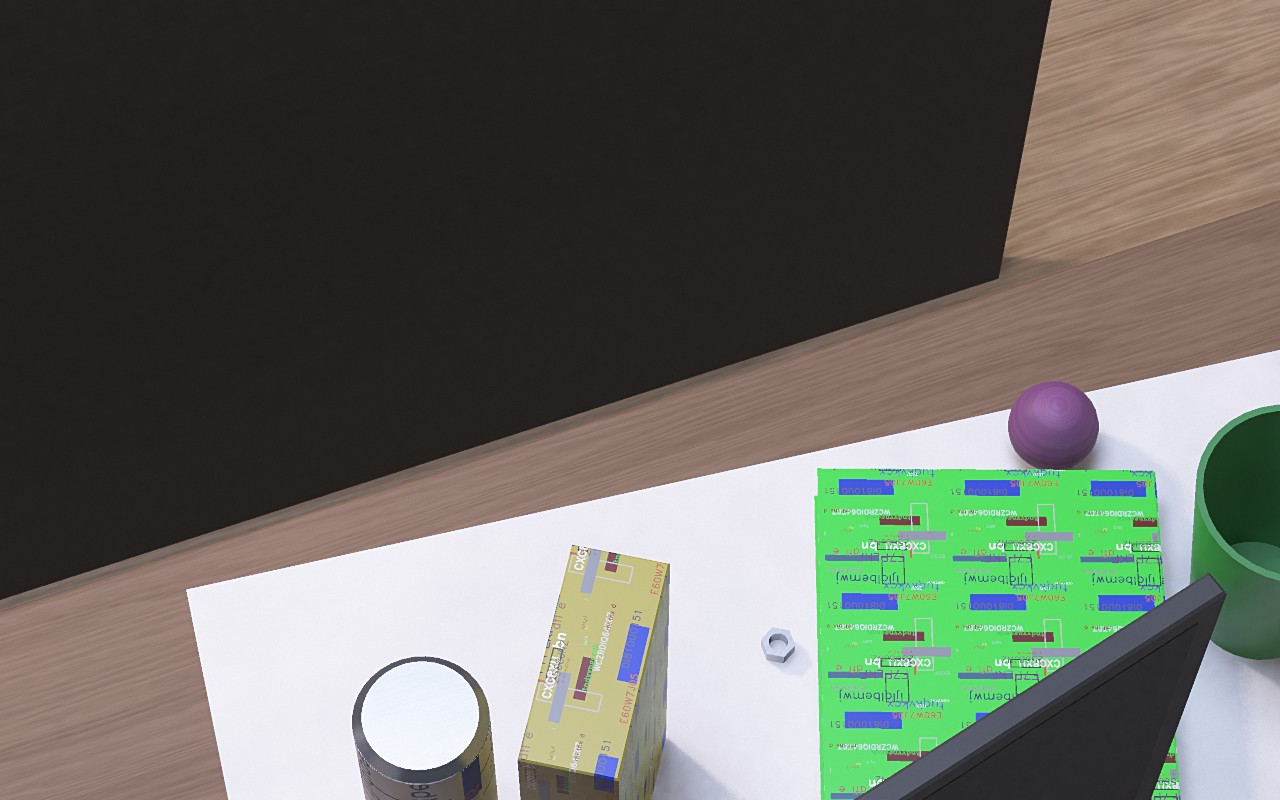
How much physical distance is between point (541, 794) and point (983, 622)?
0.248 meters

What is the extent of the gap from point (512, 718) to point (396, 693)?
0.484ft

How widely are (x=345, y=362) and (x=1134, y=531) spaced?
0.773 meters

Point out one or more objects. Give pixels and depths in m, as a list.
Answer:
- ball (1053,426): 1.433 m
- nut (778,636): 1.422 m

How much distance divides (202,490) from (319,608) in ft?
2.415

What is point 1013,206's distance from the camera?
2.330 metres

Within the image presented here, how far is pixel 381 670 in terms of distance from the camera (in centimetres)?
127.5

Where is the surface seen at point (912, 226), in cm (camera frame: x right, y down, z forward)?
(18.1, -11.5, 219.2)

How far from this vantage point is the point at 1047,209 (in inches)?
91.69

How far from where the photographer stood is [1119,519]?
142.3 centimetres

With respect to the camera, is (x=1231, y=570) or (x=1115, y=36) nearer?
(x=1231, y=570)

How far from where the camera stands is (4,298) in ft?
6.166

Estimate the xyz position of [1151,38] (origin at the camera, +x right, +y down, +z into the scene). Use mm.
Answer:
(372, -263, 2399)

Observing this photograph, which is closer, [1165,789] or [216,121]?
[1165,789]

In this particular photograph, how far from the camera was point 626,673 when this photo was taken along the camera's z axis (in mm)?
1233

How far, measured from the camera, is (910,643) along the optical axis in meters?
1.395

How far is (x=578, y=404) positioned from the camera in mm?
2238

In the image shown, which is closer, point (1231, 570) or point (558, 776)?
point (558, 776)
